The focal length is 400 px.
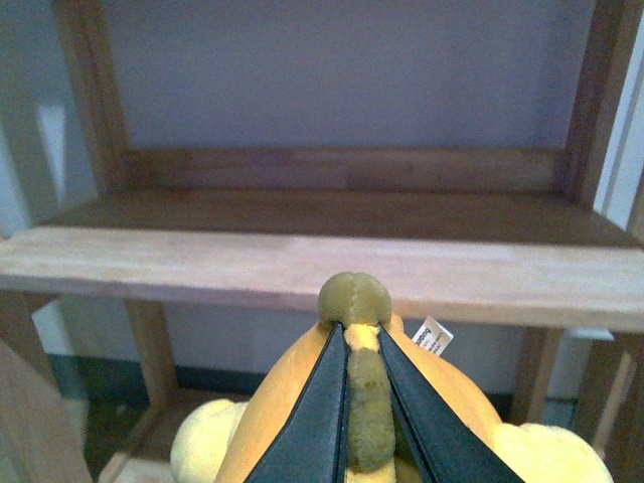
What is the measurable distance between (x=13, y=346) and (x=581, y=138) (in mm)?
680

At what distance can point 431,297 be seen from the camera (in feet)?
0.951

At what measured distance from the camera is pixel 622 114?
45.0 cm

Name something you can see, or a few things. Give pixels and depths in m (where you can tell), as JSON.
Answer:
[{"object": "white tag", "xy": [433, 336]}, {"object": "orange-yellow plush animal", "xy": [458, 403]}, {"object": "wooden shelf board", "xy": [201, 264], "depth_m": 0.352}, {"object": "olive-brown ridge", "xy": [354, 299], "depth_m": 0.101}]

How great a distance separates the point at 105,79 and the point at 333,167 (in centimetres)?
34.4

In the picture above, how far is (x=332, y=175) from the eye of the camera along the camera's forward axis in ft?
1.818

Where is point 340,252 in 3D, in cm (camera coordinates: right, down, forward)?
(1.7, 0.6, 36.9)

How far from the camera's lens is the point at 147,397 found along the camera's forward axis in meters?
0.800

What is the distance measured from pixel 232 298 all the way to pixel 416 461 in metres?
0.261

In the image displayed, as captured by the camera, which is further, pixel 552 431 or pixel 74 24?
pixel 74 24

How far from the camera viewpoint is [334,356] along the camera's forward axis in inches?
3.29

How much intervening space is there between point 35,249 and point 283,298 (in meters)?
0.274

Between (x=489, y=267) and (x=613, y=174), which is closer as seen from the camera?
(x=489, y=267)

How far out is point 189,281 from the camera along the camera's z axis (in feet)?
1.056

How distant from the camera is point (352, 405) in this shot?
0.075 meters

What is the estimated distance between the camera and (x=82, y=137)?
1.938 feet

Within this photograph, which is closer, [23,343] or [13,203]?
[23,343]

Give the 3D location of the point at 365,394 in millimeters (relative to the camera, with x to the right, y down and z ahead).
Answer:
(8, 28, 76)
